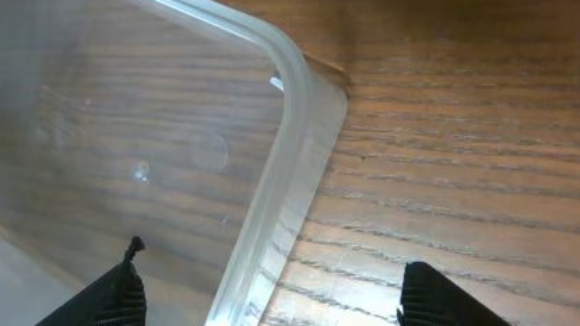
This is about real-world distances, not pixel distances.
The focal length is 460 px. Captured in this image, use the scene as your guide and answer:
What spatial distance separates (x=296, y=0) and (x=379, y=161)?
0.079 meters

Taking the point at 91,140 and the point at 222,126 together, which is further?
the point at 91,140

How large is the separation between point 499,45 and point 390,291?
0.108 m

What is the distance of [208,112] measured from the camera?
21.6cm

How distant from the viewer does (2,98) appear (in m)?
0.261

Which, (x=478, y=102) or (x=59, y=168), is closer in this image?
(x=478, y=102)

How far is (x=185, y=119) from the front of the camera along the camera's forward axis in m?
0.221

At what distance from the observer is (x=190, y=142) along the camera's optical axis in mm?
221

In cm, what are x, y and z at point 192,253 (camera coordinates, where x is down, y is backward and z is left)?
(4.5, -22.7, 4.9)

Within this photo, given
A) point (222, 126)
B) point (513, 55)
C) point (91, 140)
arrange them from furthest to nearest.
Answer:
point (91, 140) > point (222, 126) > point (513, 55)

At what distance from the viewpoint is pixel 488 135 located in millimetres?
178

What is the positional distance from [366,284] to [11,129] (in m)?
0.219

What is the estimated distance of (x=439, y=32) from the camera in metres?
0.180

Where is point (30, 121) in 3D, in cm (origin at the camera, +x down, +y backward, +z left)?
(-2.4, -25.5, 15.1)

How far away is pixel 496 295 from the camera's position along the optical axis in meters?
0.184

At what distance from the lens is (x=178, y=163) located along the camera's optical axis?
225mm

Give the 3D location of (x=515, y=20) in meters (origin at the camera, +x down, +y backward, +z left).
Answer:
(-0.054, -0.170, -0.084)

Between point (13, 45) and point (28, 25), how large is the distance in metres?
0.017

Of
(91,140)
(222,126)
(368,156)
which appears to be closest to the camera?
(368,156)

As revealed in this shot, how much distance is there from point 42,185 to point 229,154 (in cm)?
12.3

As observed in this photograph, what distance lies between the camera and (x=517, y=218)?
178 millimetres

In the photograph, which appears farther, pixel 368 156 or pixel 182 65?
pixel 182 65

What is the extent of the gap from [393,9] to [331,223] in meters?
0.094
